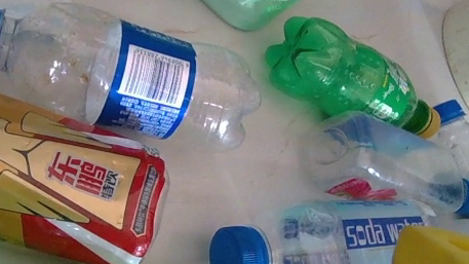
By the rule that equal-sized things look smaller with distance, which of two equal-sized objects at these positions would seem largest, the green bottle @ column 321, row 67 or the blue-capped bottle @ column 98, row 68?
The blue-capped bottle.

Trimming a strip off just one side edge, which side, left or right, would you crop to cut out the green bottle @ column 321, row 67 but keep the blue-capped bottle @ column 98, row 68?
Right.

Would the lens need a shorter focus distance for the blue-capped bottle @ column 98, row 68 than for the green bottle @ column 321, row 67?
Yes.

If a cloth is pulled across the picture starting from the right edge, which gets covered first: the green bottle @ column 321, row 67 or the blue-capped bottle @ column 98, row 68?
The green bottle.

